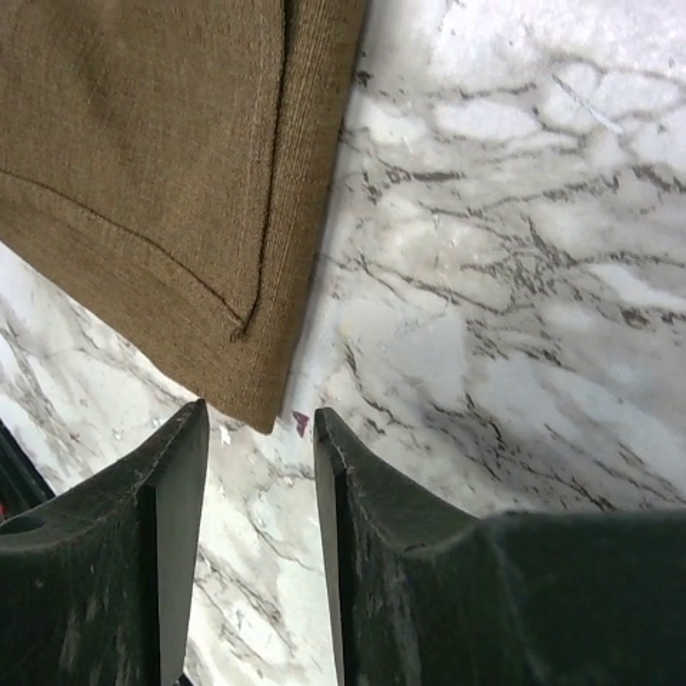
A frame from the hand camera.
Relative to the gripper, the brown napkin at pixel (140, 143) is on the left.
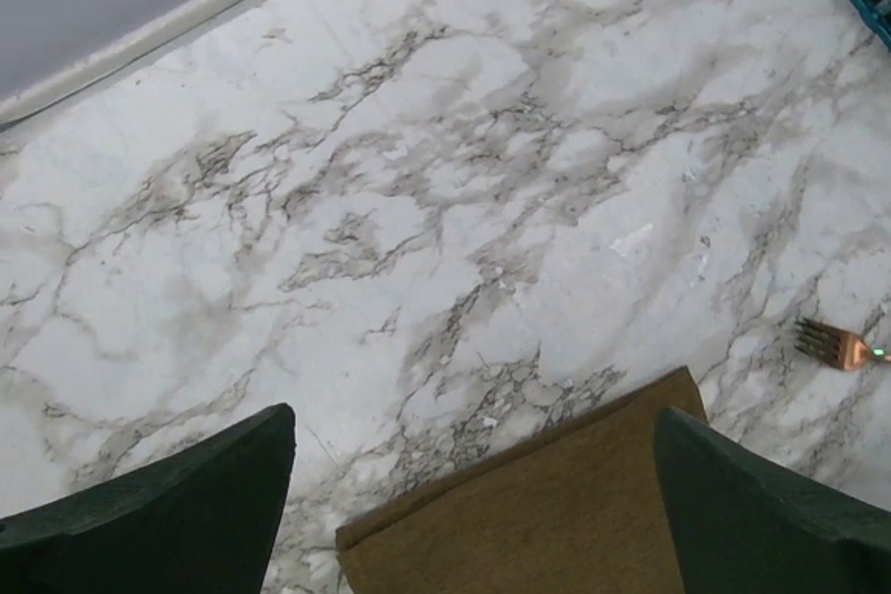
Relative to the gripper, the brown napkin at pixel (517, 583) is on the right.
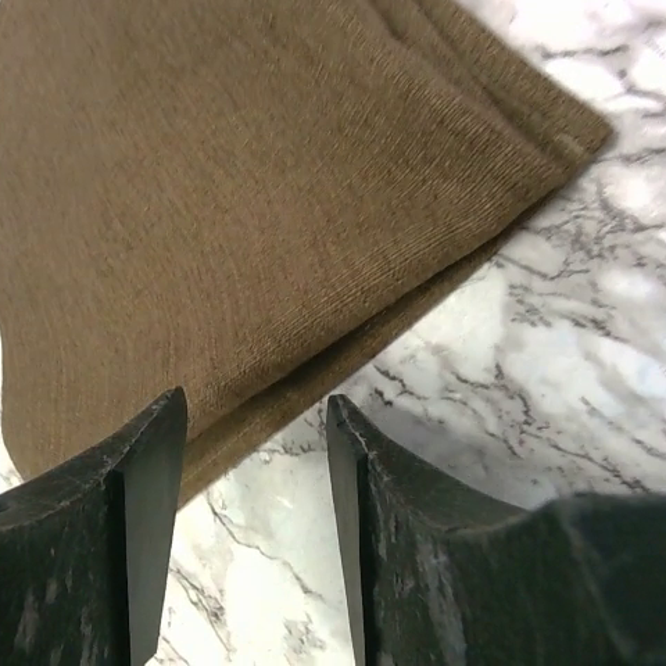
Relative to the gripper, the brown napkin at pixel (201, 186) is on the left.
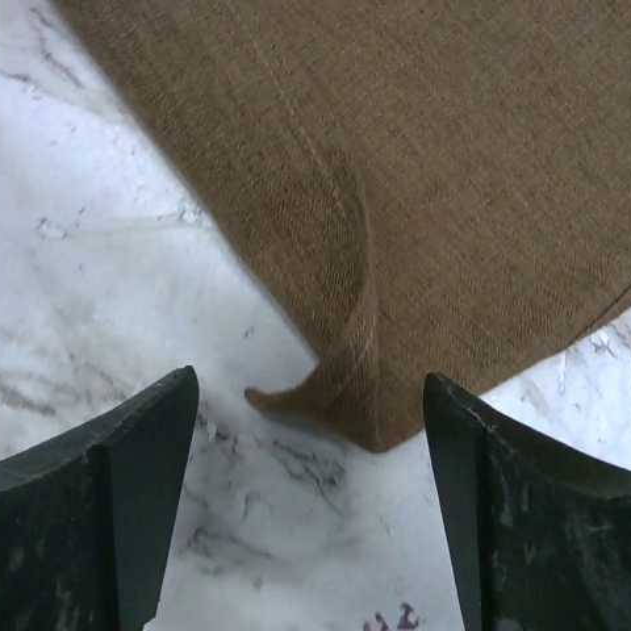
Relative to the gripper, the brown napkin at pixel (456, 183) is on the right.
